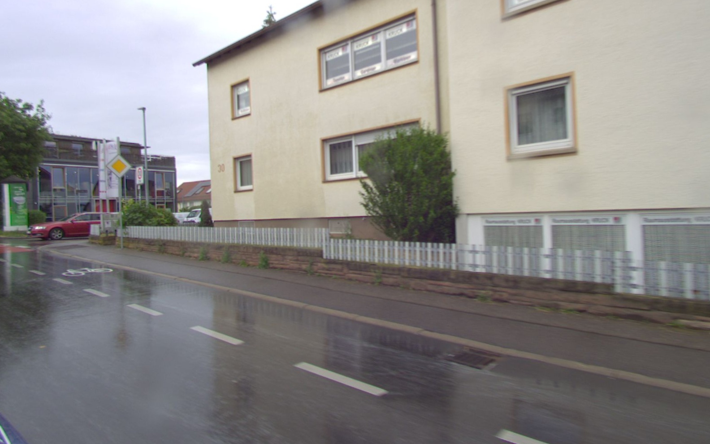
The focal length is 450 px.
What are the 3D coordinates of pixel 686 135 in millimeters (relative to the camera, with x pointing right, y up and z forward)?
(5268, 1344, 7097)

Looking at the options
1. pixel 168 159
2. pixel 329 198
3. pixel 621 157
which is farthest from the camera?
pixel 168 159

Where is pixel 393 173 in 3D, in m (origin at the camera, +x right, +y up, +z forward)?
(0.87, 1.07, 10.11)

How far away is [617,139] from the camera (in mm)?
7718

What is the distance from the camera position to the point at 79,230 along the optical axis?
2395 cm

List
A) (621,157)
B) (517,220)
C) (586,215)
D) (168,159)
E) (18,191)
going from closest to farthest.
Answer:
(621,157)
(586,215)
(517,220)
(18,191)
(168,159)

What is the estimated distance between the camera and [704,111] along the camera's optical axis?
6.91 metres

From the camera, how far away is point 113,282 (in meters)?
17.0

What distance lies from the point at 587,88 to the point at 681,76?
1371 millimetres

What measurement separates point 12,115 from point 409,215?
32380 mm

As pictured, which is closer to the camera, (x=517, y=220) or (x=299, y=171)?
(x=517, y=220)

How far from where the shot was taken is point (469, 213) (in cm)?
976

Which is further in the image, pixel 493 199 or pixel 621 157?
pixel 493 199

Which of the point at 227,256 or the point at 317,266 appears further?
the point at 227,256

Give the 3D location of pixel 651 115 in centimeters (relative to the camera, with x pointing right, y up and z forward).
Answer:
(490, 170, 734)

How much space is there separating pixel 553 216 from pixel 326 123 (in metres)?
7.62

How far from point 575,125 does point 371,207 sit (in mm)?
5925

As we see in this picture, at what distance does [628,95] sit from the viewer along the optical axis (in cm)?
758

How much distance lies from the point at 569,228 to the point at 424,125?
14.8ft

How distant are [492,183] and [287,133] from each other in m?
8.12

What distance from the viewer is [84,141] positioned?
48.4 m

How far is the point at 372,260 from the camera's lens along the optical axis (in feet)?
26.4

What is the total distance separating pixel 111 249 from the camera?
14570 mm
